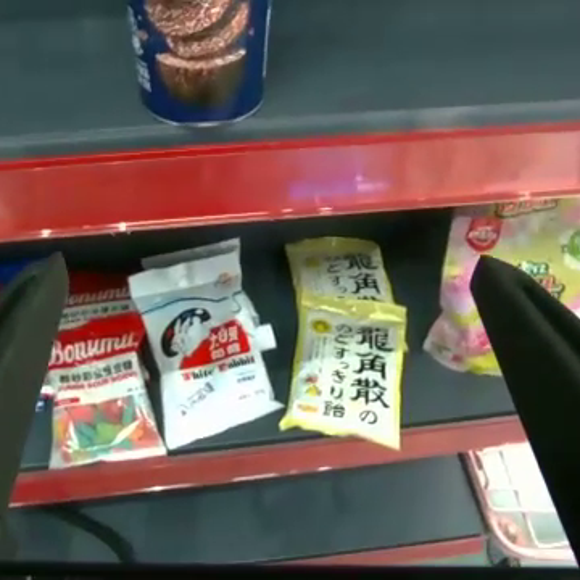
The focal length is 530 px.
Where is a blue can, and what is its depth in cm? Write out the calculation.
Position in the image: (197, 58)
Endpoints: (137, 62), (266, 62)
Apparent size = 266 − 137 = 129 px
Physical size ≈ 6.1 cm
Distance from the camera = focal length × physical size / apparent size = 530 × 6.1 / 129 = 25.1 cm
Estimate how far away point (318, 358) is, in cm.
63.8
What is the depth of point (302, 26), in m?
0.326
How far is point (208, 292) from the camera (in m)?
0.662
